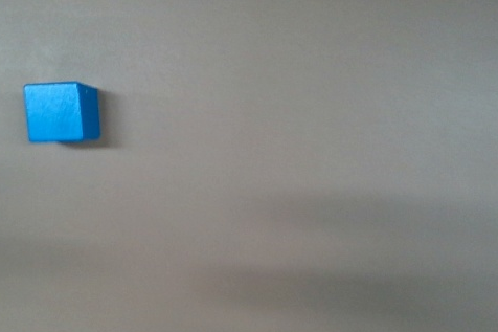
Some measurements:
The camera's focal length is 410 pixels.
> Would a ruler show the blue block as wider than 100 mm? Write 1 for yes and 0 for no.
0
